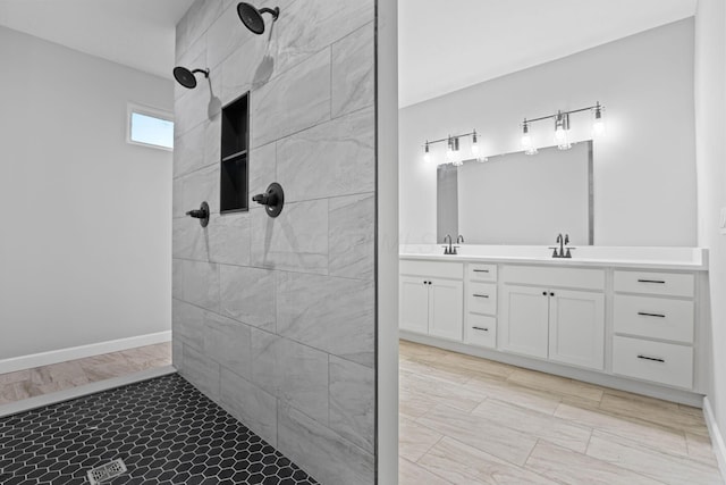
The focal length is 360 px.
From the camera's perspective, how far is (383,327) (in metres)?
1.27

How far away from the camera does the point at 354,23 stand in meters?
1.31

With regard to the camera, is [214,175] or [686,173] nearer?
[214,175]

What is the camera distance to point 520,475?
154 cm

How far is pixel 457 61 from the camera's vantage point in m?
3.32

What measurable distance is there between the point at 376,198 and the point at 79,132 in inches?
129

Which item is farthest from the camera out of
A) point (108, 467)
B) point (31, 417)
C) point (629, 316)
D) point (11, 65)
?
point (11, 65)

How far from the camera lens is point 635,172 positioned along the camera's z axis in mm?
2832

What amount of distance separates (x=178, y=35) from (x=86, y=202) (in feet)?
5.49

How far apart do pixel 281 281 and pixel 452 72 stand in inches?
114

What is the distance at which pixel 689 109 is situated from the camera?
2619 millimetres

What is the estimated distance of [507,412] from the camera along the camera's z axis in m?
2.11

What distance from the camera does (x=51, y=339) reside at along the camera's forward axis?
120 inches

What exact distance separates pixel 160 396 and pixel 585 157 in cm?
362

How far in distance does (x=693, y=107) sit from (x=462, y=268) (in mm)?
2006

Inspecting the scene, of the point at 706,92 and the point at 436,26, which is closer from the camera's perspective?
the point at 706,92

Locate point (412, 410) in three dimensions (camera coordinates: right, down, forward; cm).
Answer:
(29, 99, 214)

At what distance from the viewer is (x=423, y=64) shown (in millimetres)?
3383

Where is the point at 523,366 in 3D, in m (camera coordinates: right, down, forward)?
(1.28, 0.99, 2.91)

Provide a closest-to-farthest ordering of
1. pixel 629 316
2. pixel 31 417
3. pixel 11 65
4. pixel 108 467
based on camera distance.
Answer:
1. pixel 108 467
2. pixel 31 417
3. pixel 629 316
4. pixel 11 65

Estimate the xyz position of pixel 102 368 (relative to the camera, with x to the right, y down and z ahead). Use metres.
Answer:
(-2.09, 1.01, 2.92)

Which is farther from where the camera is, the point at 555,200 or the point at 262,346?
the point at 555,200

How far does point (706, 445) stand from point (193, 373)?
285 centimetres
